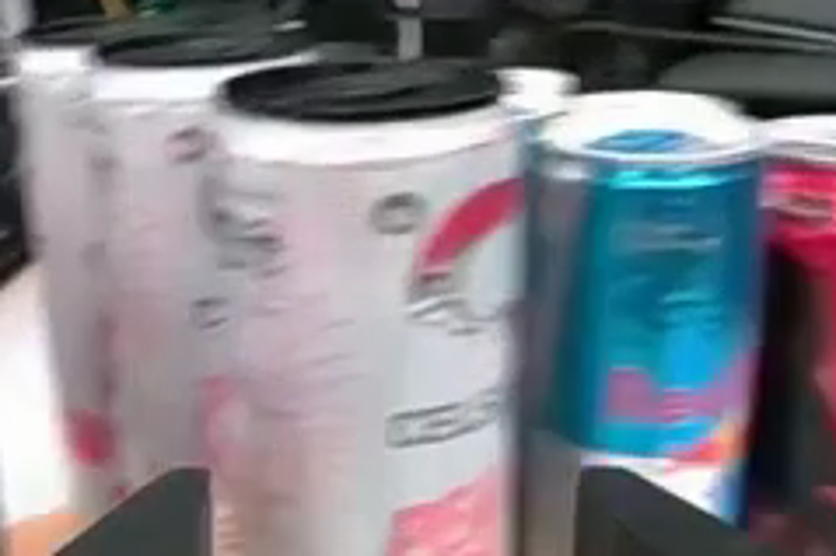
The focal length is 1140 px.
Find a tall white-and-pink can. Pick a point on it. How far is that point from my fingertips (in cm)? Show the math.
Where the fingertips would meet: pixel (388, 513), depth ~ 11.0 cm
Tall white-and-pink can: pixel (376, 445), depth ~ 21.1 cm
Ahead = object depth - fingertip depth = 21.1 - 11.0 = 10.1 cm
Right of the fingertips ~ 0.7 cm
Down from the fingertips ~ 0.5 cm
Total distance = sqrt(ahead**2 + right**2 + down**2) = sqrt(10.1**2 + 0.7**2 + 0.5**2) = 10.1 cm
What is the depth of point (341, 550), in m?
0.220
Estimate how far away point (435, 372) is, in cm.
20.7
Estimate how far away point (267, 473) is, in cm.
22.2
